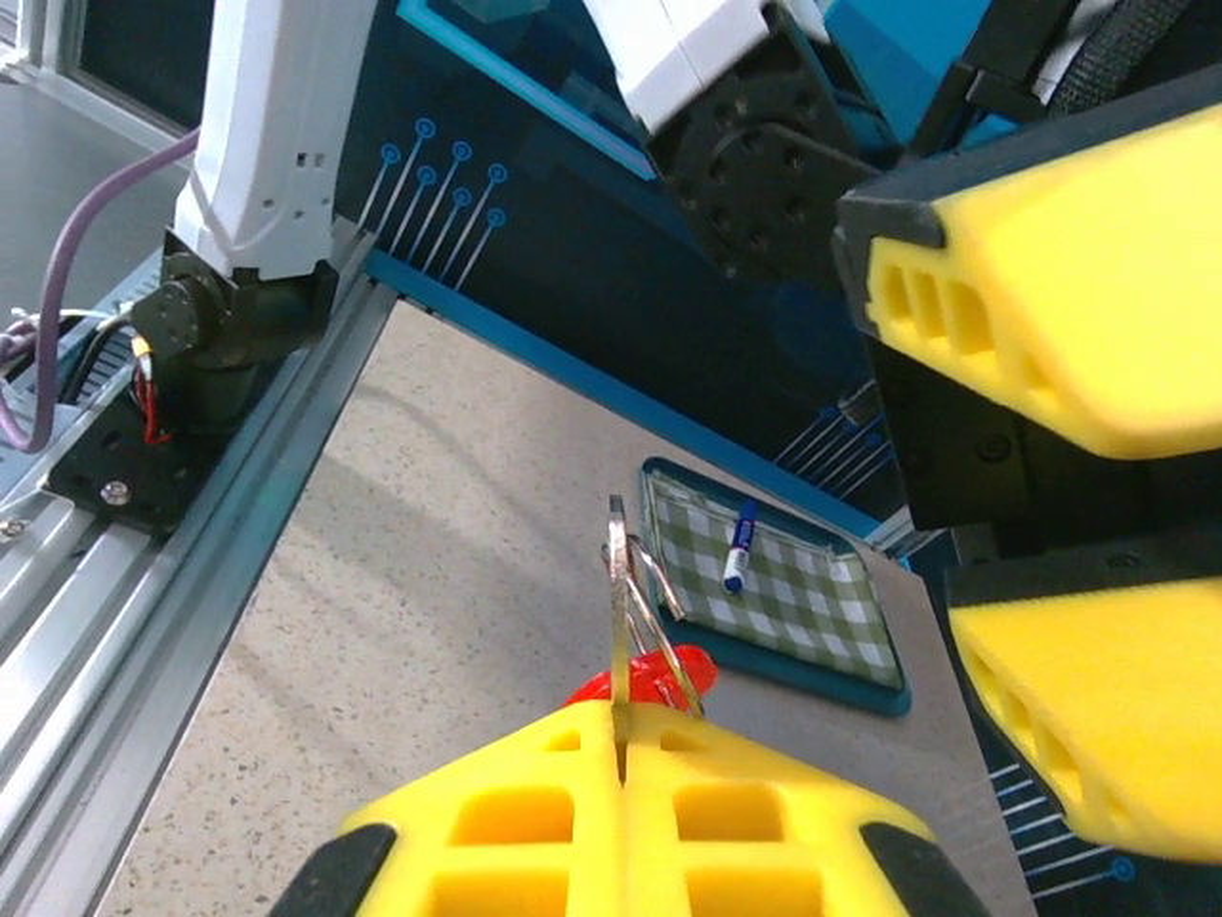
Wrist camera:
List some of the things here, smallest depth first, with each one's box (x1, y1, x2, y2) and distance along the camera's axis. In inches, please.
blue marker: [722, 501, 756, 594]; 27.1 in
green checkered cloth: [645, 472, 903, 688]; 29.5 in

